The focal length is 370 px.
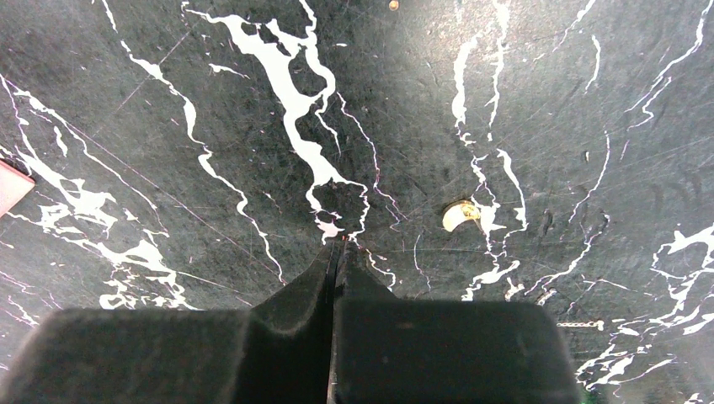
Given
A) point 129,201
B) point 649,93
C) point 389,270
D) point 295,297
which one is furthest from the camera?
point 389,270

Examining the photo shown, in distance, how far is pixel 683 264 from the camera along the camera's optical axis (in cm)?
16.5

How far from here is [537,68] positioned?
10.7 centimetres

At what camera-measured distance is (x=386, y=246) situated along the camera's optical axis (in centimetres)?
16.1

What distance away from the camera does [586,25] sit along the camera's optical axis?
0.325ft

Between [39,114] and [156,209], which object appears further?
[156,209]

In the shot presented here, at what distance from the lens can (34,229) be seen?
158 millimetres

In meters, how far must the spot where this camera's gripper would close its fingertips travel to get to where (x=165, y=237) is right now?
0.077

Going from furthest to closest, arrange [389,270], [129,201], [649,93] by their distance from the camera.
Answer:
[389,270] → [129,201] → [649,93]

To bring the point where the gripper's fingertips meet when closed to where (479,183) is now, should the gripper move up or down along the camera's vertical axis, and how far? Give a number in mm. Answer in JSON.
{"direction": "up", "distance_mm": 26}

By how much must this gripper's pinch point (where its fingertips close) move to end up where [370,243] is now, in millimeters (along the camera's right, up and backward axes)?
(14, 1, -10)

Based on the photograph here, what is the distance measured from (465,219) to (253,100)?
0.090m

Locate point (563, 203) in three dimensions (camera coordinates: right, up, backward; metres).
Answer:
(0.081, 0.001, -0.142)

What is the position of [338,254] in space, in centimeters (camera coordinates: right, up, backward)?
(-0.7, -1.7, -13.1)

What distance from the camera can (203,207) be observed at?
147 mm

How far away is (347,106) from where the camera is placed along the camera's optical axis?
11.7 cm

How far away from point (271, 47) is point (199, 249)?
0.100 meters

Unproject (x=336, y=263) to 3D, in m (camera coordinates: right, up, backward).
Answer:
(-0.007, -0.019, -0.117)

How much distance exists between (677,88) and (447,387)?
132 mm

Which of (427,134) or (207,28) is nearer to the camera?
(207,28)

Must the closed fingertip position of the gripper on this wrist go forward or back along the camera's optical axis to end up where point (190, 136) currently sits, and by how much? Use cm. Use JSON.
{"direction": "back", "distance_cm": 2.4}

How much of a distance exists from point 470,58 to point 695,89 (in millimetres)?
71

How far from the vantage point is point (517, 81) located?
0.360ft

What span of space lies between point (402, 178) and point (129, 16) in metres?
0.097

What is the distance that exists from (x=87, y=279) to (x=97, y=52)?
127 mm

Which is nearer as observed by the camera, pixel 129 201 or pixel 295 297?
pixel 295 297

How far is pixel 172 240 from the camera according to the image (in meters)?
0.160
